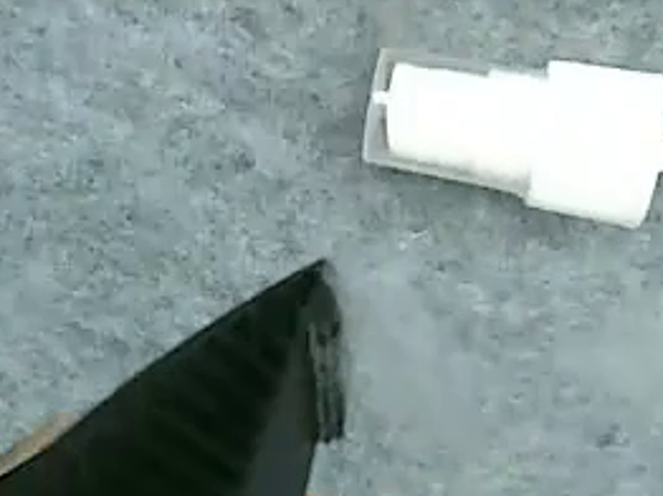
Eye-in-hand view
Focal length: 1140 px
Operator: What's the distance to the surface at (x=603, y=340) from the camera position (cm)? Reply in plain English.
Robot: I'd estimate 19.9 cm.
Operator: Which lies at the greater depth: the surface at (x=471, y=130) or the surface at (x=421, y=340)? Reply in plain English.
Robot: That's the surface at (x=421, y=340).
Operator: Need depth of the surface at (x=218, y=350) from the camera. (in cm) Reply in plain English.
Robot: The camera is 12.0 cm from the surface at (x=218, y=350).
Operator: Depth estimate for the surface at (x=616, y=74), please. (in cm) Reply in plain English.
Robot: The camera is 16.0 cm from the surface at (x=616, y=74).
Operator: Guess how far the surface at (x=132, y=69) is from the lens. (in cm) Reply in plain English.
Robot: It's roughly 17.7 cm from the lens.
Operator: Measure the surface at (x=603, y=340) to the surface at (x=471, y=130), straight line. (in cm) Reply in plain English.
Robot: Around 5.7 cm, point to point.
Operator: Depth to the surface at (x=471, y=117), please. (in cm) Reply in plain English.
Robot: I'd say 16.0 cm.
